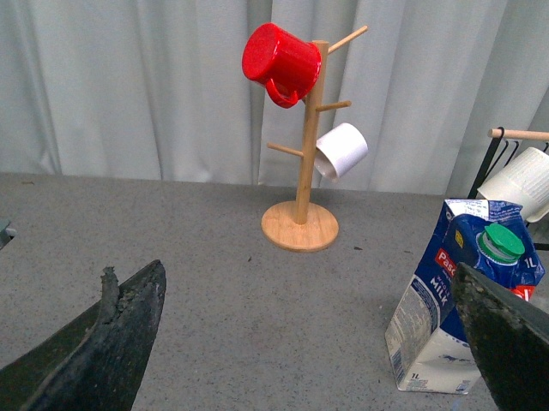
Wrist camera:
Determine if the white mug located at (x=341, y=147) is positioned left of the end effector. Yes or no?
no
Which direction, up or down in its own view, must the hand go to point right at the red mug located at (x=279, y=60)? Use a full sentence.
In the camera picture, the vertical way to aim at the red mug located at (x=279, y=60) is up.
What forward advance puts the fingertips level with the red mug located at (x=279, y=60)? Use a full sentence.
Along the tool axis, the red mug located at (x=279, y=60) sits beyond the tool tip by 0.323 meters.
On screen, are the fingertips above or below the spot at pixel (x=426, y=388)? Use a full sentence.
In the image, the fingertips are above the spot at pixel (x=426, y=388).
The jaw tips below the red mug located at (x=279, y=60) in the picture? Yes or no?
Yes.
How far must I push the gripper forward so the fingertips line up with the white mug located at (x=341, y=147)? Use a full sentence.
For the fingertips to be even with the white mug located at (x=341, y=147), the arm must advance 0.394 meters.
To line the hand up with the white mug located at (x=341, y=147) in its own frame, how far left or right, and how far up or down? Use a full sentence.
Aligning the claw with the white mug located at (x=341, y=147) in the end effector's frame takes 0.089 meters to the right and 0.102 meters down.
